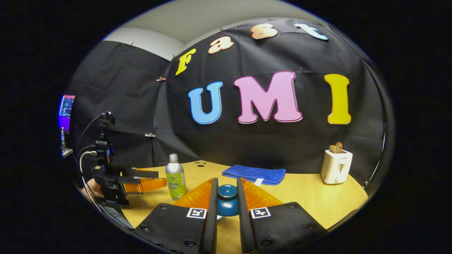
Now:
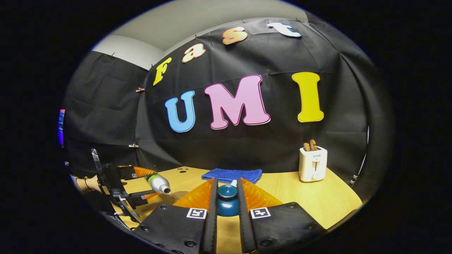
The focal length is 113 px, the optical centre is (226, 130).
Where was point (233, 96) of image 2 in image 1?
[265, 90]
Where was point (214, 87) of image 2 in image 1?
[244, 80]
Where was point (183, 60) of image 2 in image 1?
[209, 51]
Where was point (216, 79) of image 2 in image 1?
[246, 72]
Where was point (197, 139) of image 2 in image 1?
[221, 132]
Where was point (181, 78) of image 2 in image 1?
[207, 69]
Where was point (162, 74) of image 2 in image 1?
[186, 64]
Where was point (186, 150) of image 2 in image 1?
[207, 143]
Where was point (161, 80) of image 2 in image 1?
[185, 71]
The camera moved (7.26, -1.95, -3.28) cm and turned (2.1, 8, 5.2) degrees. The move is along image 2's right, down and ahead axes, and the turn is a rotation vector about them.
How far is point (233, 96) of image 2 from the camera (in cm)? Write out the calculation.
In image 1: (265, 90)
Lens distortion: too large to triangulate
Estimated depth ≈ 64.5 cm
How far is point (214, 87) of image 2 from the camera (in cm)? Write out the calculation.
In image 1: (244, 80)
Lens distortion: too large to triangulate
Estimated depth ≈ 70.1 cm
